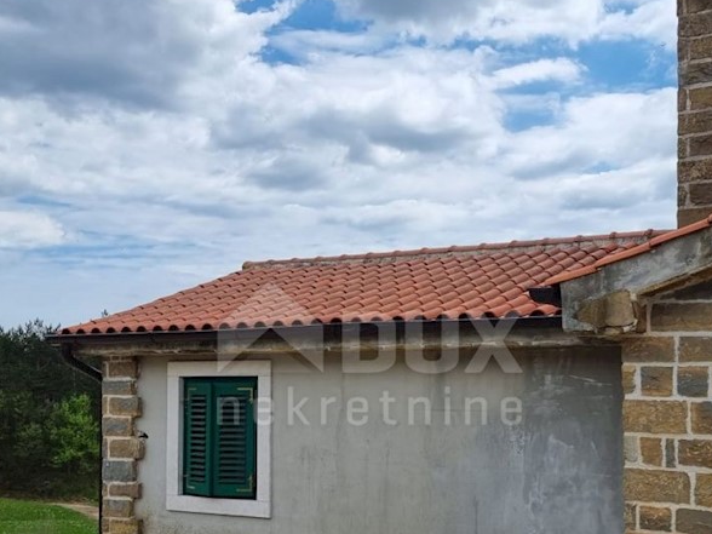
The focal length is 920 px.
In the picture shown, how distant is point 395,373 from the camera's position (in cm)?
877

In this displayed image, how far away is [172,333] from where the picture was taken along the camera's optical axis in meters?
9.80

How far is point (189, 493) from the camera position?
9876 millimetres

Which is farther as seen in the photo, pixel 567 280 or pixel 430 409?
pixel 430 409

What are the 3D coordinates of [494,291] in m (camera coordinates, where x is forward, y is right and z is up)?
(8.90, 1.34, -0.25)

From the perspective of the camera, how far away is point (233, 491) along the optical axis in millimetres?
9572

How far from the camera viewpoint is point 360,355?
8.97 m

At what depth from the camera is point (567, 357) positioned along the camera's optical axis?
791cm

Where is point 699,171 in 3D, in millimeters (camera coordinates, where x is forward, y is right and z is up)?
(8064, 2973, 811)

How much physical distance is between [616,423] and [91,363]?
6.64 m

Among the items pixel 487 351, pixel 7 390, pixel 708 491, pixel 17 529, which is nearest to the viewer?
pixel 708 491

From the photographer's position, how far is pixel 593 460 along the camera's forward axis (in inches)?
304

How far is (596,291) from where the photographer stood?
5.83 metres

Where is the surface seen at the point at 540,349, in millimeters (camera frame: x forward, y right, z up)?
(8014, 1615, -731)

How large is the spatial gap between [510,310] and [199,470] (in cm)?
406

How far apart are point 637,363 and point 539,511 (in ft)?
8.60

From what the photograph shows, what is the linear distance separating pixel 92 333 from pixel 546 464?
5238 mm

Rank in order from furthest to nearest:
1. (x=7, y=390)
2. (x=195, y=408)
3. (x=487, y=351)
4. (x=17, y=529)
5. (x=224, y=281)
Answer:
1. (x=7, y=390)
2. (x=17, y=529)
3. (x=224, y=281)
4. (x=195, y=408)
5. (x=487, y=351)

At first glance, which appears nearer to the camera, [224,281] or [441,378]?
[441,378]

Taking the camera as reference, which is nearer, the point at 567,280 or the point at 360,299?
the point at 567,280

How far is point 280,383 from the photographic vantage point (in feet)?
31.0

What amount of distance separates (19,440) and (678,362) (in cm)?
3860

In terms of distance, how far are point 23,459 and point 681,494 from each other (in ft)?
126
